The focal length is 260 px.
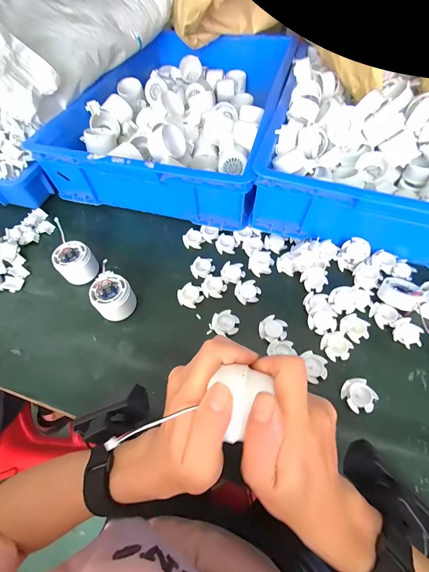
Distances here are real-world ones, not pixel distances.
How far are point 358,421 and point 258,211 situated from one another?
1.121 feet

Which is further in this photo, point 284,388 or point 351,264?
point 351,264

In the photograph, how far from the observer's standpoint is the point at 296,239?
470mm

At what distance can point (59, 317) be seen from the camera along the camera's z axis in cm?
42.8

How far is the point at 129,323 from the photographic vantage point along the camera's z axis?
16.38 inches

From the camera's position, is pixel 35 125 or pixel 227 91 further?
pixel 227 91

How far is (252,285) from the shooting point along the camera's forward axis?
0.433 meters

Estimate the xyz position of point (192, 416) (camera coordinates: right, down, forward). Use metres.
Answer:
(-0.014, 0.085, 0.170)

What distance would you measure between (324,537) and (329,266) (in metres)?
0.357

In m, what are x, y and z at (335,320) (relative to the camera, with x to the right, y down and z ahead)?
(0.178, 0.051, 0.389)

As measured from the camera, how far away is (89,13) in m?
0.556

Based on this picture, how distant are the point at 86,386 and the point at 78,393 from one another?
1.3 cm

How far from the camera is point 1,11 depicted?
0.512 meters

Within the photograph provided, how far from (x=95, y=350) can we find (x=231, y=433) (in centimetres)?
28.1

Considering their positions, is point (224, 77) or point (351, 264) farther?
point (224, 77)

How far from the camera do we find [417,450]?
1.015 ft

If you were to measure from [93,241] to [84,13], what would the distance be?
0.487 metres

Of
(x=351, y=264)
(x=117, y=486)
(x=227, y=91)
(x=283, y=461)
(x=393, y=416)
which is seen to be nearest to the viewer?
(x=283, y=461)

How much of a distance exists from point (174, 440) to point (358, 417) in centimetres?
27.1

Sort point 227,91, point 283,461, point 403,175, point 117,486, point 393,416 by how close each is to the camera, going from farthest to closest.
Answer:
1. point 227,91
2. point 403,175
3. point 393,416
4. point 117,486
5. point 283,461

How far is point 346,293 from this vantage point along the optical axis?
1.337ft

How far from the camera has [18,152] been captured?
1.611 feet

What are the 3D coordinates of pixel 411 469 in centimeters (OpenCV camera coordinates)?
(22.2, 20.8, 29.7)
